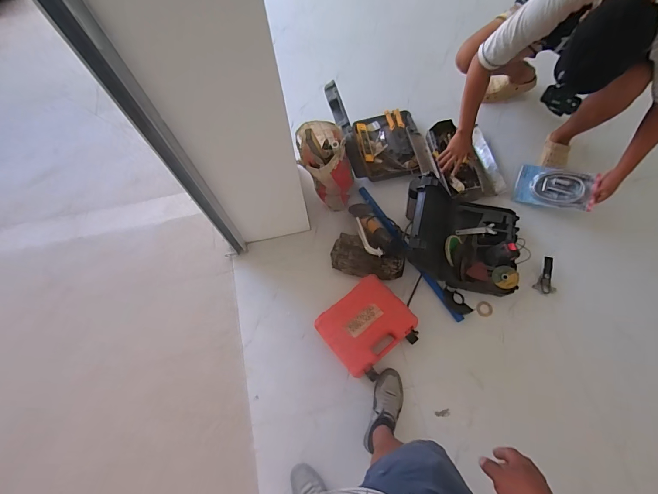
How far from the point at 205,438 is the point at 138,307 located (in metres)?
0.634

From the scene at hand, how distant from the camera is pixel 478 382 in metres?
1.225

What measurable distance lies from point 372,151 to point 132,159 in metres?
1.175

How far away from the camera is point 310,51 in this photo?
184.9 centimetres

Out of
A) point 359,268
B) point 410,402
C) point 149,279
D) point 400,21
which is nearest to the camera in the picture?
point 410,402

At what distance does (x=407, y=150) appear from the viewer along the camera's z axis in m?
1.565

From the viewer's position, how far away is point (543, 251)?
1.352 meters

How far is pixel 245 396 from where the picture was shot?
1244mm

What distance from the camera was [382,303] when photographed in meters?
1.245

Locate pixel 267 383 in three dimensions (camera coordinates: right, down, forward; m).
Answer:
(-0.228, 0.506, 1.271)

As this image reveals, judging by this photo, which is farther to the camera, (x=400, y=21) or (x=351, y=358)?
(x=400, y=21)

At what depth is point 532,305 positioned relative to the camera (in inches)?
51.54

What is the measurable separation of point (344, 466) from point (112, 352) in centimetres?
107.3

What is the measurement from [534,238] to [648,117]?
55.0cm

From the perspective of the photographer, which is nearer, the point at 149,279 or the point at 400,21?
the point at 149,279

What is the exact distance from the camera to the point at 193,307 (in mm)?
1452

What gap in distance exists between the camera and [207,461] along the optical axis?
120.1cm

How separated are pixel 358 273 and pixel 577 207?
92.1cm

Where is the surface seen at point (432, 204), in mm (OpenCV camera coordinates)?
(414, -169, 1372)

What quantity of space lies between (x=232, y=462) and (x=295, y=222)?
0.891m

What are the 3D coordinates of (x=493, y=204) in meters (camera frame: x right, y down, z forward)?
(0.698, -0.180, 1.450)

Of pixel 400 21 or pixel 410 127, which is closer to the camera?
pixel 410 127

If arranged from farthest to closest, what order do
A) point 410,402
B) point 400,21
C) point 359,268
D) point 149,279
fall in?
point 400,21 → point 149,279 → point 359,268 → point 410,402
